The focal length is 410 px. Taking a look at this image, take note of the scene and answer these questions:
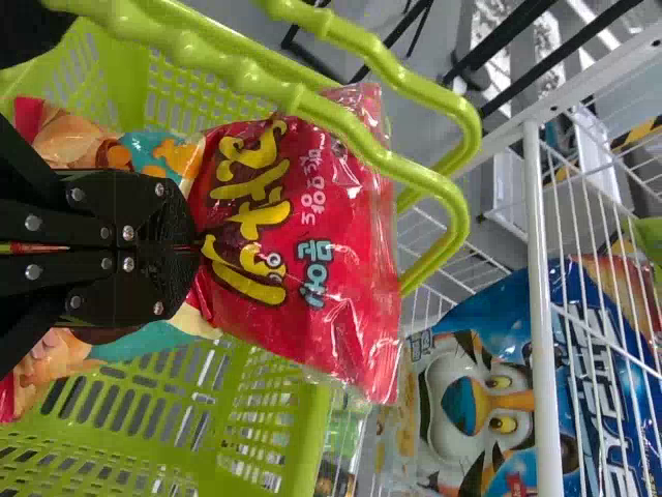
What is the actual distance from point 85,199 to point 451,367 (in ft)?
1.298

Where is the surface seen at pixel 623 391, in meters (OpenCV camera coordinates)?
(0.245, 0.125, 0.344)

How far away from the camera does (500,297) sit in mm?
444

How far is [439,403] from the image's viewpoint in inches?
16.54

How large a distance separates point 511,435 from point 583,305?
138 millimetres

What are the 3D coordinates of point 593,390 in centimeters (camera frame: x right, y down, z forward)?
(22.3, 12.6, 35.0)

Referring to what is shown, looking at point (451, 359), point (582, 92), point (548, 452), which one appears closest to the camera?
point (548, 452)

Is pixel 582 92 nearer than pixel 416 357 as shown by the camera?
Yes

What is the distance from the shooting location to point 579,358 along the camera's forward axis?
0.367 metres

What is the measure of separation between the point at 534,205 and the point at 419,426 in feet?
0.845

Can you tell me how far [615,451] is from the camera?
326mm

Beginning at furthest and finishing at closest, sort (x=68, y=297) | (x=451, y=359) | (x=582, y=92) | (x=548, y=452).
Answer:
1. (x=451, y=359)
2. (x=582, y=92)
3. (x=548, y=452)
4. (x=68, y=297)

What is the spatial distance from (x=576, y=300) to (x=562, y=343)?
4.3cm

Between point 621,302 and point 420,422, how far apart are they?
0.748 feet

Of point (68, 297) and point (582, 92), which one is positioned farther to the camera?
point (582, 92)

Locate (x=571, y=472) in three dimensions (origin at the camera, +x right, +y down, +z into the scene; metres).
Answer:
(0.192, 0.185, 0.329)

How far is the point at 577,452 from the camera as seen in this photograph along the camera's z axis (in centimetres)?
33.3

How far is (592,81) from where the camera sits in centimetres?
32.1

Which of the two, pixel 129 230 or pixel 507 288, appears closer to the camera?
pixel 129 230

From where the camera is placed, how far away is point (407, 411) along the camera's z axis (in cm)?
44.2

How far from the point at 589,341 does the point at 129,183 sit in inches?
15.50

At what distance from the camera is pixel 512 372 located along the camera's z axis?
15.52 inches

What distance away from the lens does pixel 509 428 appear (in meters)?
0.371
